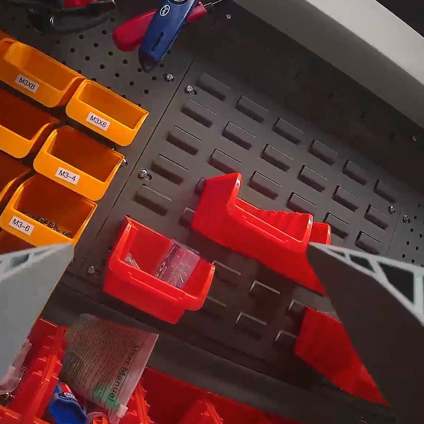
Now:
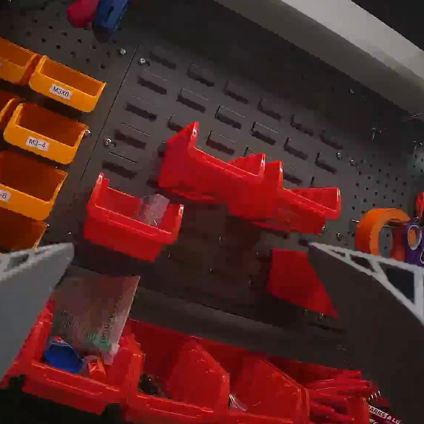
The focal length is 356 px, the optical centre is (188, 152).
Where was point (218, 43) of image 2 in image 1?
[273, 75]
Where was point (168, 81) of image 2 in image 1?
[215, 113]
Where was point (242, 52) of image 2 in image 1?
[298, 87]
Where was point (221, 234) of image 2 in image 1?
[252, 285]
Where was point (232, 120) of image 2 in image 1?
[279, 161]
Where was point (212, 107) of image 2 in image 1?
[259, 145]
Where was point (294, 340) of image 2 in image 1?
[315, 403]
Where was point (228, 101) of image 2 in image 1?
[277, 140]
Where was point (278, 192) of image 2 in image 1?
hidden
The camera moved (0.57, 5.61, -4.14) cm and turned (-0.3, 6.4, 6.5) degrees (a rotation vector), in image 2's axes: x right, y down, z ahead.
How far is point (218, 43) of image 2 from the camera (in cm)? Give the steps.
Match in image 1: (273, 75)
Lens distortion: small
Without the rotation = (273, 75) rotated by (0.3, -6.4, -6.5) degrees = (223, 68)
Disparity in y = 68 - 43 = 25 px
Pixels from centre = 68 - 152 = -84 px
Depth = (focal length · move down - pixels from centre · move ahead) / disparity = (356 · 5.61 - (-84) · (-4.14)) / 25 = (1997.16 - 347.76) / 25 = 1649.4 / 25 = 66.0 cm
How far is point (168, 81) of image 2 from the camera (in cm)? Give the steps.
Match in image 1: (215, 113)
Lens distortion: small
Without the rotation = (215, 113) rotated by (0.3, -6.4, -6.5) degrees = (171, 111)
Disparity in y = 111 - 81 = 30 px
Pixels from centre = 111 - 152 = -41 px
Depth = (focal length · move down - pixels from centre · move ahead) / disparity = (356 · 5.61 - (-41) · (-4.14)) / 30 = (1997.16 - 169.74) / 30 = 1827.42 / 30 = 60.9 cm
